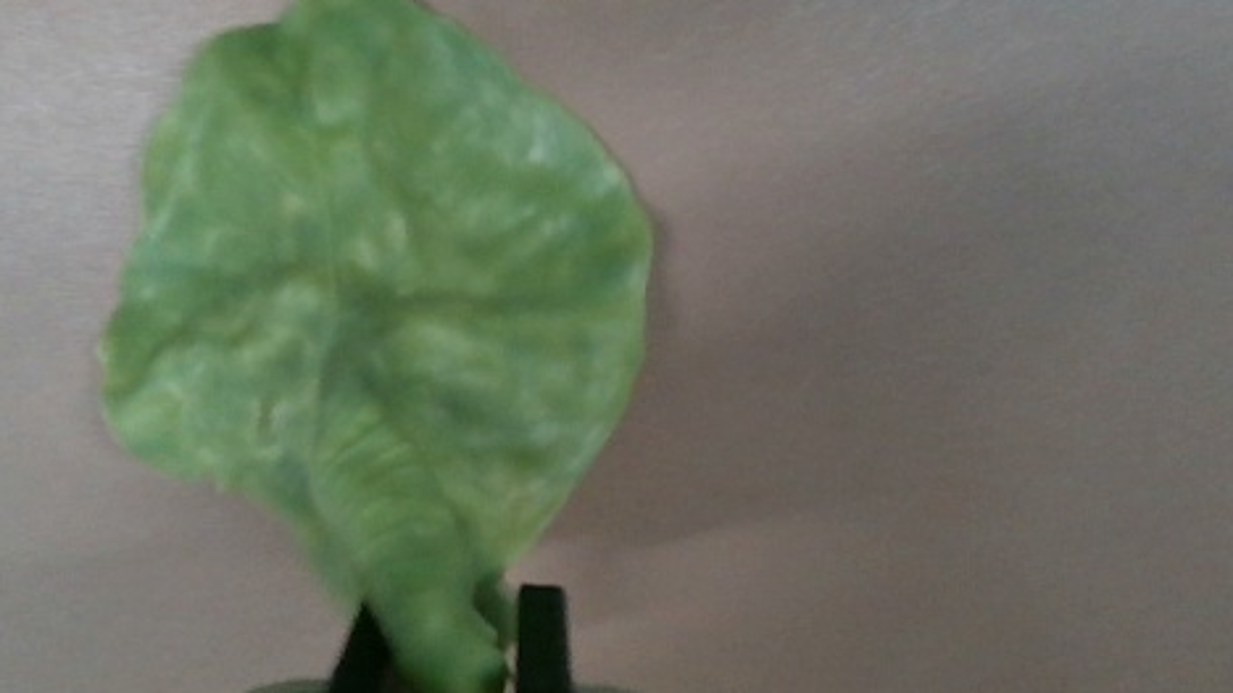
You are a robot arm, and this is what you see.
Side to side, the width of the crinkled green lettuce is about 9.2 cm.
